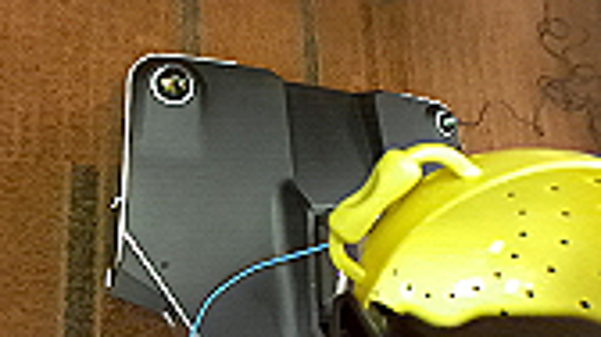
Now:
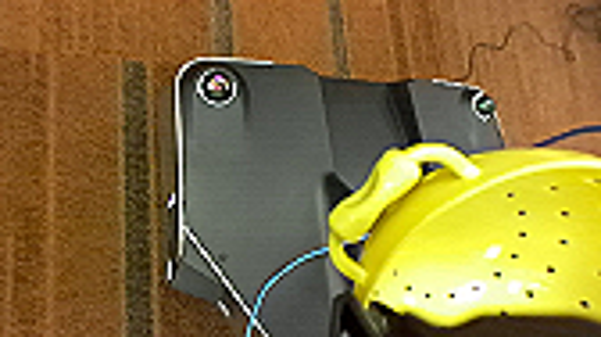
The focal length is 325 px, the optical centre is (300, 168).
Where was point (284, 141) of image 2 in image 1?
[242, 145]
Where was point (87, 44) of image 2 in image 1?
[36, 30]
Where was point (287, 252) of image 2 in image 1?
[235, 262]
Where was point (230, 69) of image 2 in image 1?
[187, 66]
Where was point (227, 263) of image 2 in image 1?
[167, 270]
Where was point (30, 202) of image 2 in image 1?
out of view
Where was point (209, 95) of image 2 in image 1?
[162, 91]
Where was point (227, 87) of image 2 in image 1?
[183, 86]
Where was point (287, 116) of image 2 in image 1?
[247, 120]
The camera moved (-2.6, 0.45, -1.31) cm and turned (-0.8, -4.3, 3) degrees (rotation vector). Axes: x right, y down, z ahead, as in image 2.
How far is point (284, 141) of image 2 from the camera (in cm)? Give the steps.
Same point in image 1: (242, 145)
Lens distortion: small
With the camera's turn undone = (242, 145) rotated by (0.8, 4.3, -3) degrees = (266, 143)
Disparity in x = 266 - 284 = -18 px
Pixels from centre = 266 - 300 = -34 px
Depth = (focal length * move right - pixels from centre * move ahead) / disparity = (325 * (-2.6) - (-34) * (-1.31)) / (-18) = (-845 - 44.54) / (-18) = -889.54 / (-18) = 49.4 cm
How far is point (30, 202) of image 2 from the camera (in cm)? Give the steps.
Same point in image 1: out of view, so can't triangulate
Depth ≈ 59.7 cm
